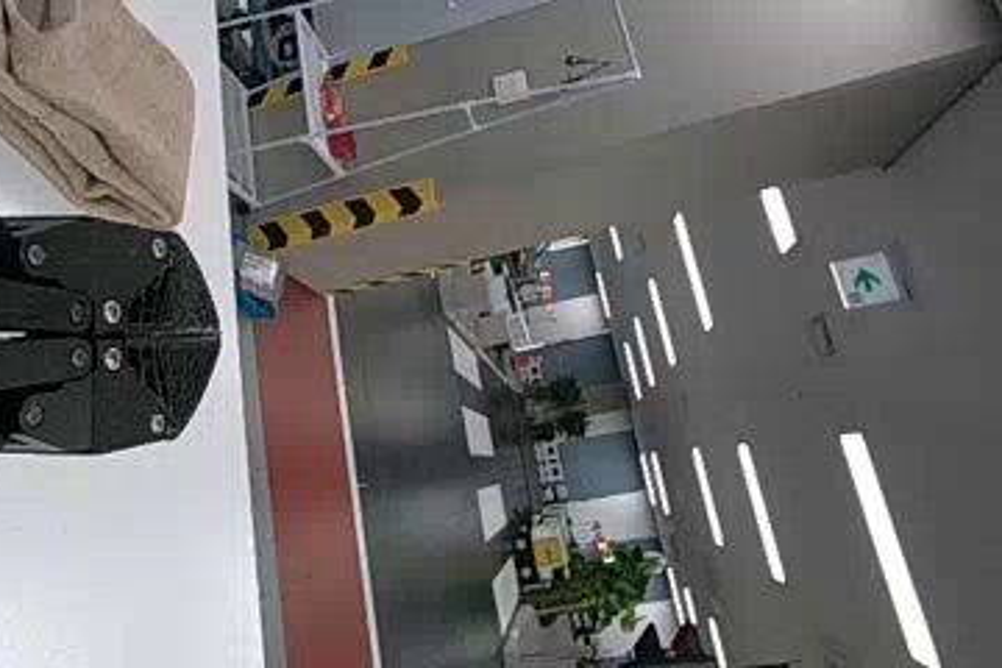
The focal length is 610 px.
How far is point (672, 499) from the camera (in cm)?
1091.7
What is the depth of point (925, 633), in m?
3.19
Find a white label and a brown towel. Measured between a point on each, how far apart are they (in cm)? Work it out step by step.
White label: pixel (864, 276), depth ≈ 273.2 cm
Brown towel: pixel (57, 65), depth ≈ 37.6 cm
Offset across the image ≈ 225.2 cm
Depth offset = 273.2 - 37.6 = 235.6 cm
Distance = √(offset across the image² + depth offset²) = √(225.2² + 235.6²) = 325.9 cm
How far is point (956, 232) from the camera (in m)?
2.37
